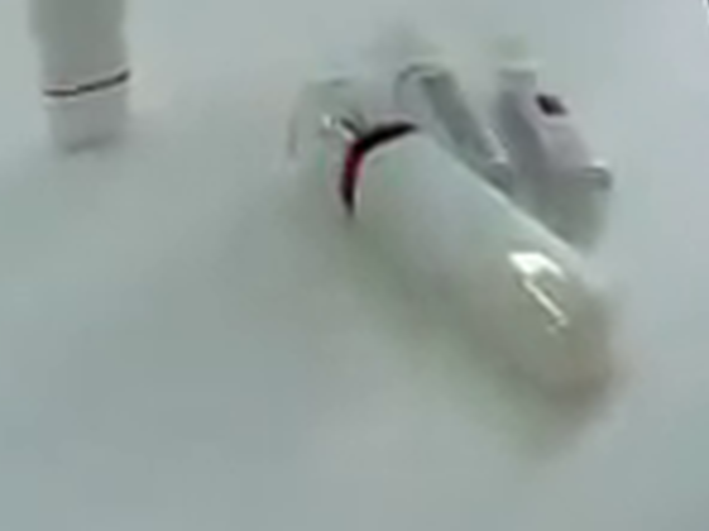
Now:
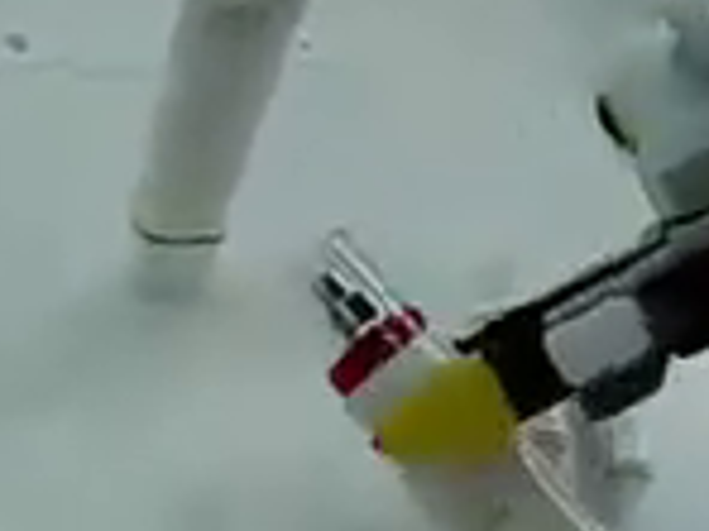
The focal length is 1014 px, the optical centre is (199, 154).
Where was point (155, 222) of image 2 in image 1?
[57, 80]
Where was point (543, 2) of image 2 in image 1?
out of view
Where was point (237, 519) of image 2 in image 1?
[205, 329]
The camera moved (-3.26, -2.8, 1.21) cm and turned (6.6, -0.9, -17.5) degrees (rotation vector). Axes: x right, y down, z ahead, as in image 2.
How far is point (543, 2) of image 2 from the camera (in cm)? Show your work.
In image 1: out of view, so can't triangulate
Depth by eye ≈ 100.9 cm
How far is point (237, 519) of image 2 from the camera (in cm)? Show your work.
In image 1: (205, 329)
Lens distortion: too large to triangulate
Depth by eye ≈ 36.0 cm
